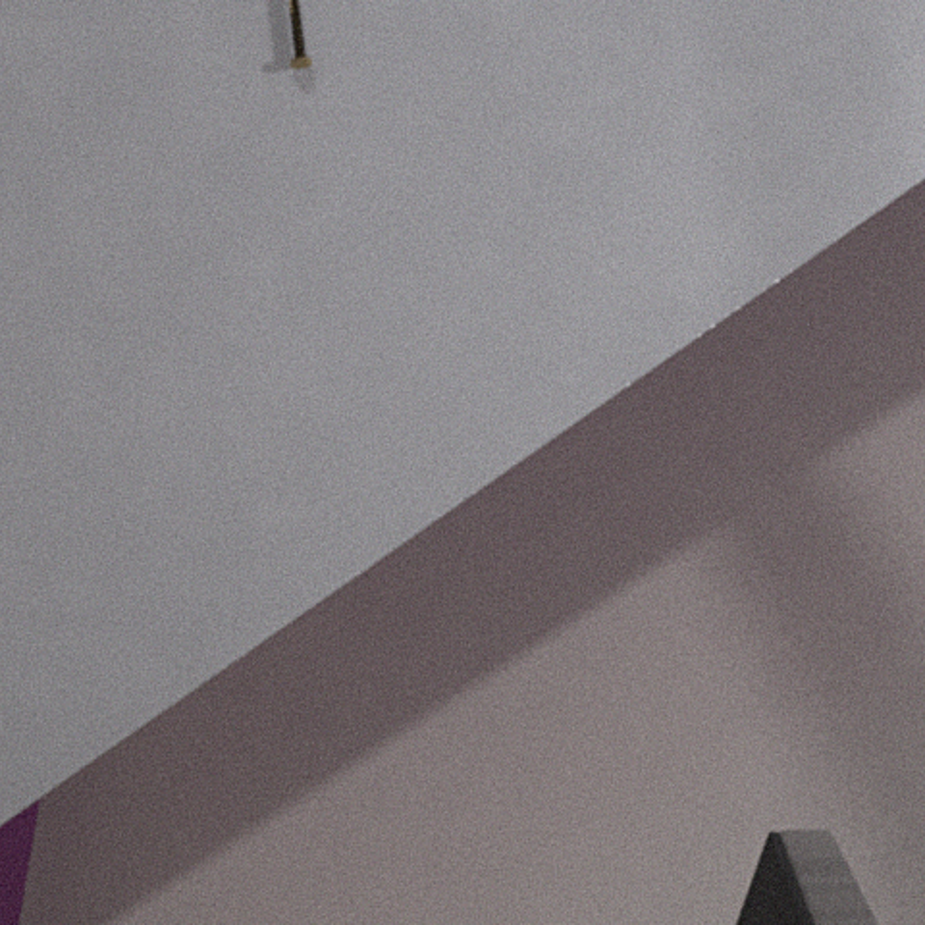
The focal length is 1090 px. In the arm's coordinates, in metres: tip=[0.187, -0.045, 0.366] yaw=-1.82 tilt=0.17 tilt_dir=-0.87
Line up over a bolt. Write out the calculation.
Bolt: pixel (297, 37)
Going straight down, the gripper lands at: (220, 200)
Error right in the image: about 0.029 m
Error up in the image: about 0.052 m
Image right, in the arm's axes = (cos(yaw), sin(yaw)) = (cos(-1.82), sin(-1.82)) = (-0.247, -0.969)
Image up, in the arm's axes = (-sin(yaw), cos(yaw)) = (0.969, -0.247)
Move = error right * image right + error up * image up = 0.029 * (-0.247, -0.969) + 0.052 * (0.969, -0.247) = (0.043, -0.041) m
New position = tip + move = (0.187, -0.045) + (0.043, -0.041) = (0.230, -0.086) m
Length of the move = sqrt(0.043^2 + (-0.041)^2) = 0.059 m
Already lined up (within 0.02 m)? 0.059 >= 0.02, so no
